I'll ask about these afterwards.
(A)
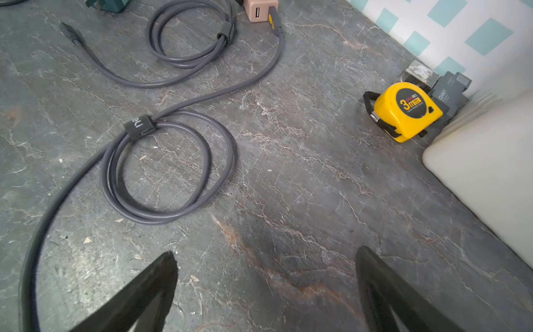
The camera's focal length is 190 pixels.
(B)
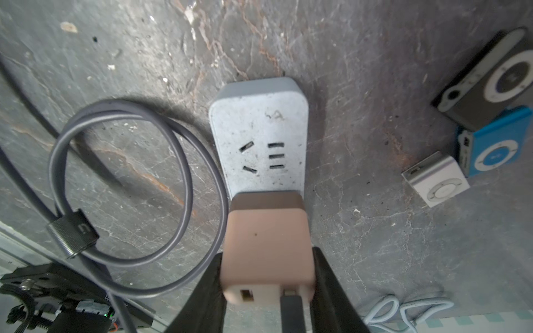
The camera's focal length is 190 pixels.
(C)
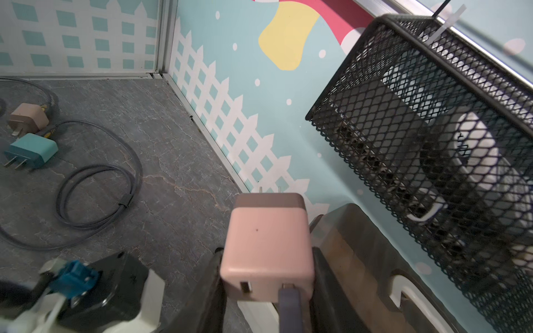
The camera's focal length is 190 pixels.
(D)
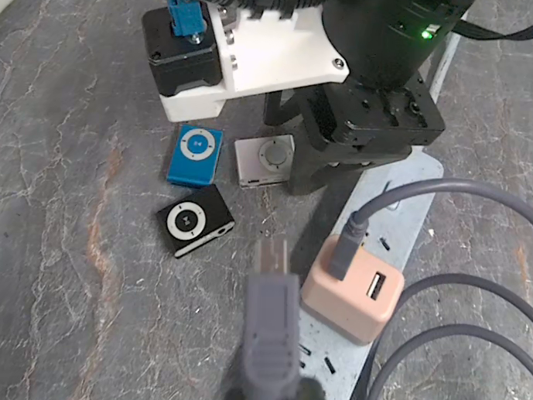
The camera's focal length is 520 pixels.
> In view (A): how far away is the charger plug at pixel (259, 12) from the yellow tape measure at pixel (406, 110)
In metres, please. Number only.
0.220
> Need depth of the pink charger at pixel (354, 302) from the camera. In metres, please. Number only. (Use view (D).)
0.238
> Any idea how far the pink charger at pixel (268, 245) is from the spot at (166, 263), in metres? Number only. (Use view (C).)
0.324
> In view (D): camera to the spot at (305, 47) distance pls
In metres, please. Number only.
0.245
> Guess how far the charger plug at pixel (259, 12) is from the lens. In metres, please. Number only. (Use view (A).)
0.258
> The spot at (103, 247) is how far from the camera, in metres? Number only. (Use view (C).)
0.299
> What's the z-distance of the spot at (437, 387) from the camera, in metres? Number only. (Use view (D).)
0.297
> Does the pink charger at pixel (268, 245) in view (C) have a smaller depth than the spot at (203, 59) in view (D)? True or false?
true
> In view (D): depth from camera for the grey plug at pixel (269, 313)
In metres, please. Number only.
0.096
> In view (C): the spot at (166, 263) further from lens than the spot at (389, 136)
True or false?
true
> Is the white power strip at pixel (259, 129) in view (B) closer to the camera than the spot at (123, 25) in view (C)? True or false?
true
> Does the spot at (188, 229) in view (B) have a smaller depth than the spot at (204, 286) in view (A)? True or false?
false
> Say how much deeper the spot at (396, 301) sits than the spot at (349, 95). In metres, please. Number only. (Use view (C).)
0.089
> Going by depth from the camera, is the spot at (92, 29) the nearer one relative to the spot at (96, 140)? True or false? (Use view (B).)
true
